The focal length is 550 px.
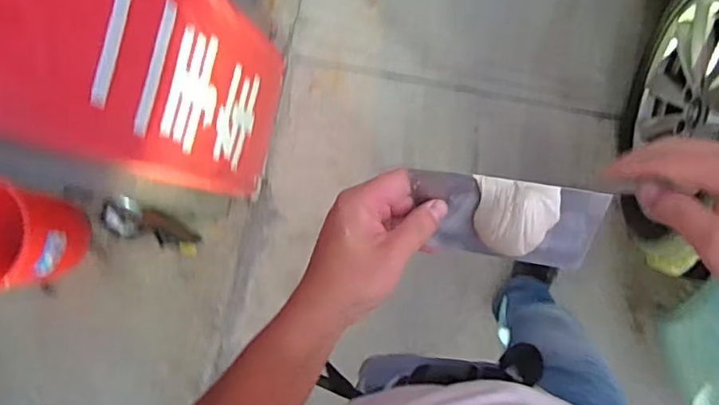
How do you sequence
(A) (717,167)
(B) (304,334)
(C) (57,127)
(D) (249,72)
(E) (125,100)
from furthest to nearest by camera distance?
(D) (249,72), (E) (125,100), (C) (57,127), (B) (304,334), (A) (717,167)

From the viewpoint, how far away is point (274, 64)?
1555 millimetres

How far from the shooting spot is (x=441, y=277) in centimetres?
151.5

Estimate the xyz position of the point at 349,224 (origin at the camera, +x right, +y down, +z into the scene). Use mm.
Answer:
(-7, 15, 388)

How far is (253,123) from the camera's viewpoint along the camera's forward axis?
4.975 feet

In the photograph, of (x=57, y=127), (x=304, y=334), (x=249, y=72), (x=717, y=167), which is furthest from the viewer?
(x=249, y=72)

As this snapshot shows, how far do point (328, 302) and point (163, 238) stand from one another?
1.42m

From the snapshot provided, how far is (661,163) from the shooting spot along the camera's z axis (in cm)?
36.1

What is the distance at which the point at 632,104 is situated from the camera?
4.748 feet

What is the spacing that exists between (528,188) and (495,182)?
23mm

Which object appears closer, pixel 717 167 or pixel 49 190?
pixel 717 167

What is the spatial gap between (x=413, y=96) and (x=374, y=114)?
0.420ft

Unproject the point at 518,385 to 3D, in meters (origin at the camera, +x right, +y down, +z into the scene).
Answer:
(0.133, 0.153, 0.461)

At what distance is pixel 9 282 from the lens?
147.9cm

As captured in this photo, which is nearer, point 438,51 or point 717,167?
point 717,167

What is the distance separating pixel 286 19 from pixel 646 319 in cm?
133.6

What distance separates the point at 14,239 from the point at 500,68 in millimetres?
1419

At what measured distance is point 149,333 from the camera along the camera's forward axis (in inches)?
67.89

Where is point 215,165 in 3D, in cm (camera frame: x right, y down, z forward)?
(-35.8, -9.2, 137.2)

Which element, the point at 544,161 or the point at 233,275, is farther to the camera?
the point at 233,275

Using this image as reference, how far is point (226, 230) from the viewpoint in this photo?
162.4cm

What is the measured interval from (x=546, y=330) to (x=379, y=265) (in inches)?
28.65

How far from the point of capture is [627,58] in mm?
1520
